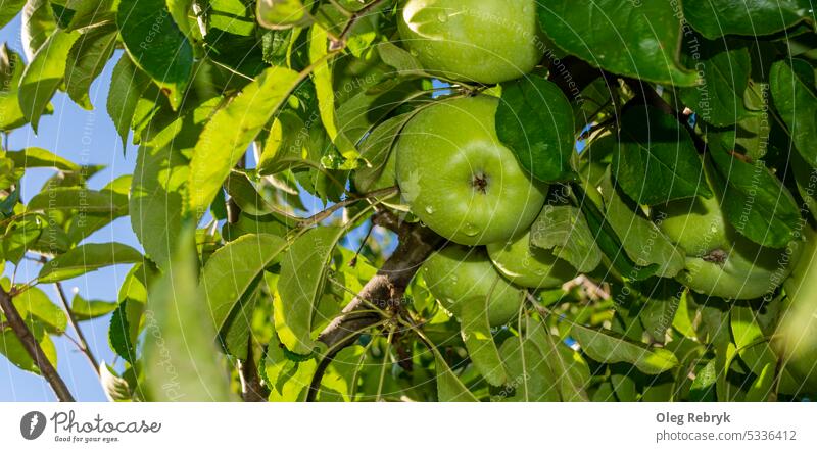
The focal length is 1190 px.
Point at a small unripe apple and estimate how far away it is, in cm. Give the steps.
Position in the image: (466, 173)
Edges: (419, 112), (513, 235)
Size in pixels = sqrt((513 - 419)^2 + (235 - 112)^2) = 155 px
Physical size: about 5.8 cm
Distance from the camera = focal length * physical size / size in pixels = 1190 * 5.8 / 155 = 44.5 cm
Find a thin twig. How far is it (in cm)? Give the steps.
Position in the image: (344, 204)
Edges: (298, 224), (396, 187)
Size in pixels = sqrt((396 - 298)^2 + (224 - 187)^2) = 105 px
Physical size: about 4.4 cm
Distance from the camera = focal length * physical size / size in pixels = 1190 * 4.4 / 105 = 49.9 cm
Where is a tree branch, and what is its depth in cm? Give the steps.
Position in the image: (378, 291)
Edges: (306, 399), (427, 228)
Size in pixels = sqrt((427 - 306)^2 + (399 - 228)^2) = 209 px
Physical size: about 9.1 cm
Distance from the camera = focal length * physical size / size in pixels = 1190 * 9.1 / 209 = 51.8 cm
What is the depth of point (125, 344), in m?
0.517
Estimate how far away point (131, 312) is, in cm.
52.4
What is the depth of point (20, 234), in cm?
58.8
